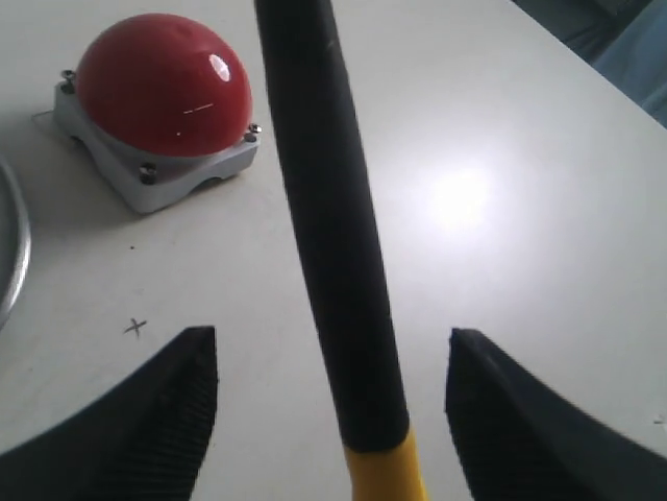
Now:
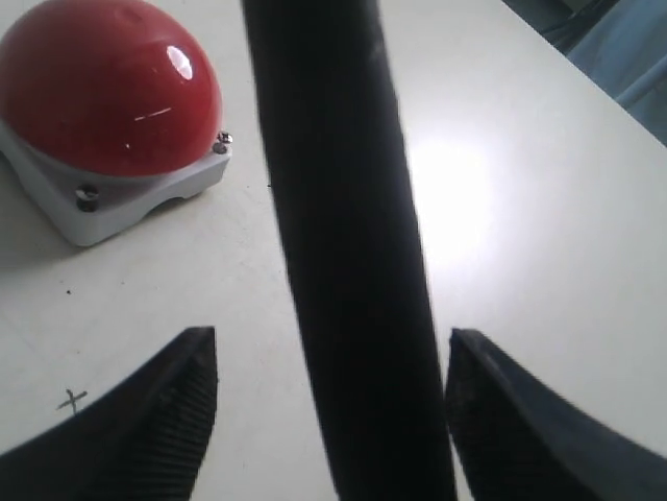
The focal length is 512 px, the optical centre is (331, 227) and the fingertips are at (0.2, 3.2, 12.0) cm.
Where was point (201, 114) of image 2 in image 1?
[236, 109]
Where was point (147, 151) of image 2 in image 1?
[192, 137]
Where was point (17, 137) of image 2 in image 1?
[93, 125]
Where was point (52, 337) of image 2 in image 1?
[120, 280]
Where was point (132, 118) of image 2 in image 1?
[182, 111]
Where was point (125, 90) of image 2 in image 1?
[177, 89]
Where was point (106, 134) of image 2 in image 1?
[162, 123]
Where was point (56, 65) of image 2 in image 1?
[125, 70]
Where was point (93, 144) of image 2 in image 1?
[152, 131]
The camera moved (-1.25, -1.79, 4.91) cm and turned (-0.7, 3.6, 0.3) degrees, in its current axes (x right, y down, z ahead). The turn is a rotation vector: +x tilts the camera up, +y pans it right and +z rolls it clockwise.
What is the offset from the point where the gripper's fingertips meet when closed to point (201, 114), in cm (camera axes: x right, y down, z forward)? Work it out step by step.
Same point in image 1: (236, 109)
Lens distortion: small
With the camera's turn undone = (236, 109) rotated by (0.7, -3.6, -0.3) degrees = (201, 101)
Parallax in y = 101 - 114 = -13 px
Pixels from centre = 101 - 227 = -126 px
Depth = (focal length * move down - pixels from centre * move ahead) / parallax = (512 * (-1.79) - (-126) * 4.91) / (-13) = (-916.48 - (-618.66)) / (-13) = -297.82 / (-13) = 22.9 cm
Right of the camera = (x - centre x) * depth / focal length = (201 - 331) * 22.9 / 512 = -5.8 cm
Down from the camera = (y - centre y) * depth / focal length = (114 - 227) * 22.9 / 512 = -5.1 cm
From the fingertips = (right, down, depth) - fingertips = (-5.8, -5.1, 22.9) - (0.2, 3.2, 12.0) = (-6.0, -8.3, 10.9) cm
Would the fingertips close on that exact spot? no
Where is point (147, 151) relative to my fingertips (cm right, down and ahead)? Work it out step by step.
Same point in image 1: (192, 137)
Lens distortion: small
With the camera's turn undone = (192, 137) rotated by (0.7, -3.6, -0.3) degrees = (156, 130)
Parallax in y = 130 - 151 = -21 px
Pixels from centre = 130 - 227 = -97 px
Depth = (focal length * move down - pixels from centre * move ahead) / parallax = (512 * (-1.79) - (-97) * 4.91) / (-21) = (-916.48 - (-476.27)) / (-21) = -440.21 / (-21) = 21.0 cm
Right of the camera = (x - centre x) * depth / focal length = (147 - 331) * 21.0 / 512 = -7.5 cm
Down from the camera = (y - centre y) * depth / focal length = (151 - 227) * 21.0 / 512 = -3.1 cm
From the fingertips = (right, down, depth) - fingertips = (-7.5, -3.1, 21.0) - (0.2, 3.2, 12.0) = (-7.7, -6.3, 9.0) cm
Would the fingertips close on that exact spot? no
